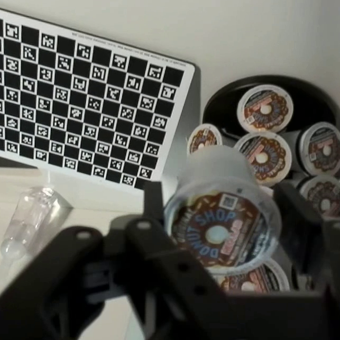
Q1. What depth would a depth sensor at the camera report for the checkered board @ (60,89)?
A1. around 44.0 centimeters

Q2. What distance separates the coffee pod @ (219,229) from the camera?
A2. around 14.8 centimeters

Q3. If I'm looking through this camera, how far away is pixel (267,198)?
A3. around 14.9 centimeters

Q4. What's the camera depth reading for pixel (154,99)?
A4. around 43.6 centimeters

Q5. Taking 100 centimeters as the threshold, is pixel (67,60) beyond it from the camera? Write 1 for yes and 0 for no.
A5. 0

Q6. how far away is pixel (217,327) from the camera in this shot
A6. around 7.5 centimeters

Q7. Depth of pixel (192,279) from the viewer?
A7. around 9.2 centimeters

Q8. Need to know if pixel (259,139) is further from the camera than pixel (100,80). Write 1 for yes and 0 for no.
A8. 0

